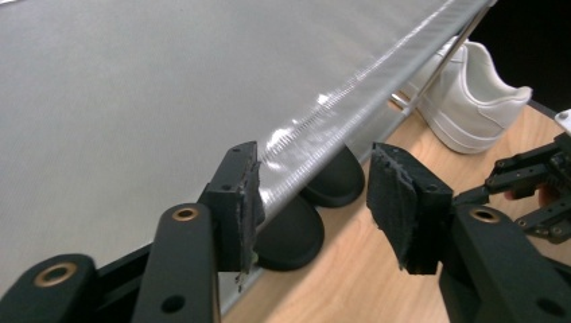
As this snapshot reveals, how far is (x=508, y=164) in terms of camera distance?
28.6cm

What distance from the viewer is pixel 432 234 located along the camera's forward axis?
0.08m

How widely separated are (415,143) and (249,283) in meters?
0.30

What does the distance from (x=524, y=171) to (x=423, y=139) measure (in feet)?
0.54

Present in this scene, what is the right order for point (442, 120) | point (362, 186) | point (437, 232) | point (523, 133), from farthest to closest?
point (523, 133)
point (442, 120)
point (362, 186)
point (437, 232)

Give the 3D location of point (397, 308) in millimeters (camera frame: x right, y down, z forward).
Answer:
(119, 157, 309)

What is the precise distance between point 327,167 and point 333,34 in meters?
0.16

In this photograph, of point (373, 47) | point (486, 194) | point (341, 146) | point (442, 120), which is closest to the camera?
point (341, 146)

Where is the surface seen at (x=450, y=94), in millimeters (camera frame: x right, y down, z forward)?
(219, -89, 387)

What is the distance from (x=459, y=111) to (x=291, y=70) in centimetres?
29.5

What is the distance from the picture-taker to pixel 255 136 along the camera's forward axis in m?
0.17

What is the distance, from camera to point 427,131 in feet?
1.45

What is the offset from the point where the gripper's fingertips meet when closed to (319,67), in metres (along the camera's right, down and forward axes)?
(0.014, -0.072, 0.087)

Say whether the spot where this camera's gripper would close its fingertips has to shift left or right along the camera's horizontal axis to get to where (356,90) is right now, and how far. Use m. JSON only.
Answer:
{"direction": "right", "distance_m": 0.036}

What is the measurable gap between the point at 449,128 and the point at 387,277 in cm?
22.9

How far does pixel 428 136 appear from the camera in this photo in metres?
0.44

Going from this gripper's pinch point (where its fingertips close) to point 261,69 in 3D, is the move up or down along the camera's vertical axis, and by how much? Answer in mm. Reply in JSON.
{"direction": "up", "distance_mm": 69}

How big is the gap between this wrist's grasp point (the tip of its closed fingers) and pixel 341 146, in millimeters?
60

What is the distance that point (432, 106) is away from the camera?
42.3 cm

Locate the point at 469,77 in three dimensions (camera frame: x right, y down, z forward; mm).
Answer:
(248, -114, 393)

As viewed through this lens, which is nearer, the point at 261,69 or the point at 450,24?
the point at 261,69

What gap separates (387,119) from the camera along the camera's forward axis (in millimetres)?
437

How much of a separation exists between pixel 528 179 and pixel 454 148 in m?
0.15

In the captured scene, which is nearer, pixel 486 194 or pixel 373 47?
pixel 373 47

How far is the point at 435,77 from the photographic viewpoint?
0.40m

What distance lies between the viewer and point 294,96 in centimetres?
18.5
